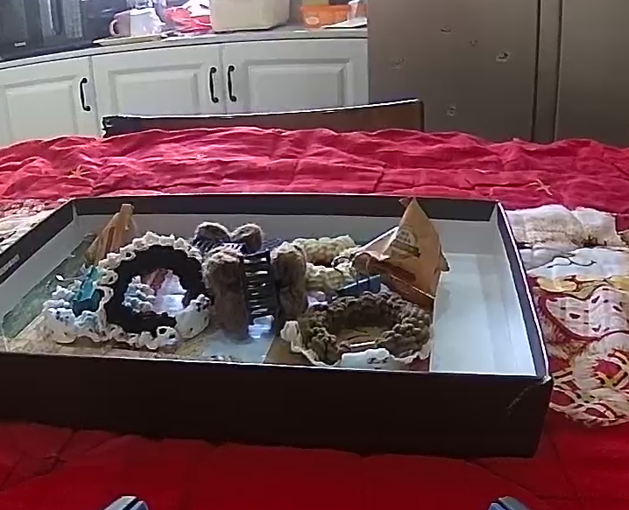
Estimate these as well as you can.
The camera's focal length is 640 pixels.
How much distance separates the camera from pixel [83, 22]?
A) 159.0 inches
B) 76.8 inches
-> B
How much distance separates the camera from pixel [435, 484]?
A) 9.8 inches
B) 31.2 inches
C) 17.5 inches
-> A
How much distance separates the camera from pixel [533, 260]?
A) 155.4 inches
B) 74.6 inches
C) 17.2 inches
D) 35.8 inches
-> C
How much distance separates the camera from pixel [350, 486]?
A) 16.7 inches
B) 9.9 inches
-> B
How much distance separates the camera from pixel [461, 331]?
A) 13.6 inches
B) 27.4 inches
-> A
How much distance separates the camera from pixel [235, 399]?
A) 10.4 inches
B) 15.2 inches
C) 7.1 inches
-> A
